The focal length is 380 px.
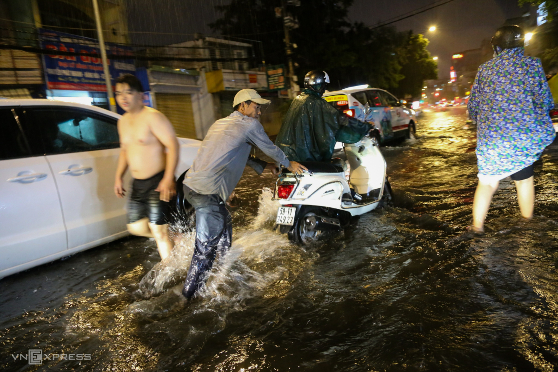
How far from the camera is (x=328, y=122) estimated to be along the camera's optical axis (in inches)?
155

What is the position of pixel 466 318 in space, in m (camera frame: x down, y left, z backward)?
(0.82, -1.17, -2.37)

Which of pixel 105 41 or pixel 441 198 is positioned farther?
pixel 105 41

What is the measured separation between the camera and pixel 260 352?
88.5 inches

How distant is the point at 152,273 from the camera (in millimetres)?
3498

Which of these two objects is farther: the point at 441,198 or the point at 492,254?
the point at 441,198

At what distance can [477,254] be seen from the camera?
3.30m

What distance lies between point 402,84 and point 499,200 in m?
37.7

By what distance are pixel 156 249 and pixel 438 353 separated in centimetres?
319

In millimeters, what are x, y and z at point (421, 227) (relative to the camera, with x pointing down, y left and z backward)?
(454, -1555, -4168)

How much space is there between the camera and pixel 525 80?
336 centimetres

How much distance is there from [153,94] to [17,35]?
5.60m

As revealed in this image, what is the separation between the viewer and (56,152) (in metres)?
3.65

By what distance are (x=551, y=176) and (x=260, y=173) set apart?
16.3 feet

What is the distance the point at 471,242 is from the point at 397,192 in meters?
2.34

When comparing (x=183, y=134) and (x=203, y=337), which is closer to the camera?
(x=203, y=337)

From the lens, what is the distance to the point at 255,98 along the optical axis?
292 centimetres

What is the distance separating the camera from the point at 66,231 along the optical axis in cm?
363

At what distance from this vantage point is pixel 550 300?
2.46 meters

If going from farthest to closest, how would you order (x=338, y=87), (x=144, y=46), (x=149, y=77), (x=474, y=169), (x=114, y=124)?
(x=338, y=87) → (x=149, y=77) → (x=144, y=46) → (x=474, y=169) → (x=114, y=124)

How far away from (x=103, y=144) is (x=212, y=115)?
1708 centimetres

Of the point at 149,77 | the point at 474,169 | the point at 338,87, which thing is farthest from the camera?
the point at 338,87

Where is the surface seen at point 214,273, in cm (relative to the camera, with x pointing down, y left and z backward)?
(73, 54, -318)
